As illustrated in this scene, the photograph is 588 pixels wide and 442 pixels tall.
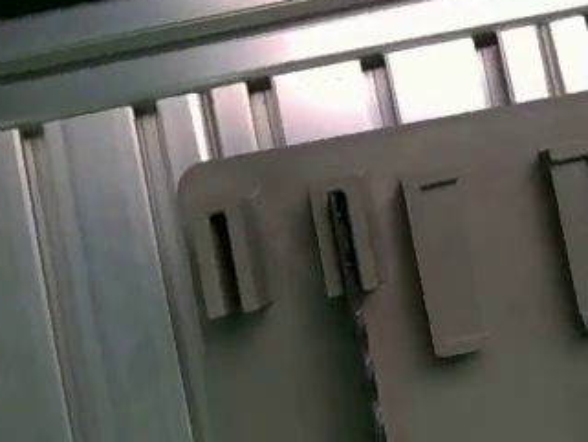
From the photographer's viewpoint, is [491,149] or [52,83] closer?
[491,149]

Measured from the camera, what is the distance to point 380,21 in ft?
0.809

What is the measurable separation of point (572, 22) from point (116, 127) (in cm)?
16.1

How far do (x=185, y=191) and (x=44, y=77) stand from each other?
0.064m

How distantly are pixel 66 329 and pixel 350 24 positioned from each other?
0.141m

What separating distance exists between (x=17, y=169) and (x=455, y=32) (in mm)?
156

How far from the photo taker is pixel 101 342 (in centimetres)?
25.4

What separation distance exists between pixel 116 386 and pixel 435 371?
0.106m

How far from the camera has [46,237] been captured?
257 millimetres

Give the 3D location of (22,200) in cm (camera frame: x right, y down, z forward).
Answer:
(-9.1, -0.7, 25.7)

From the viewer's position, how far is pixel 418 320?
0.238 m

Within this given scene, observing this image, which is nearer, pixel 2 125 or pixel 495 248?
pixel 495 248

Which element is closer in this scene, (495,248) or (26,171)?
(495,248)

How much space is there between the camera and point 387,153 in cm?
23.9

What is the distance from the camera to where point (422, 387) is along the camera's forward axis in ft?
0.780

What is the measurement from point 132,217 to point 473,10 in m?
0.136

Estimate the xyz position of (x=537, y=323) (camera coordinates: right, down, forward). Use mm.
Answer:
(80, 34, 233)

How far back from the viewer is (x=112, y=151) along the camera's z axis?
0.255 meters

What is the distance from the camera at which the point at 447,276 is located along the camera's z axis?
227 mm

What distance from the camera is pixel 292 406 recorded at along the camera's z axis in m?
0.243

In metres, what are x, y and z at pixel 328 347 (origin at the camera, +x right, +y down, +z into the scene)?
(0.012, 0.041, 0.242)
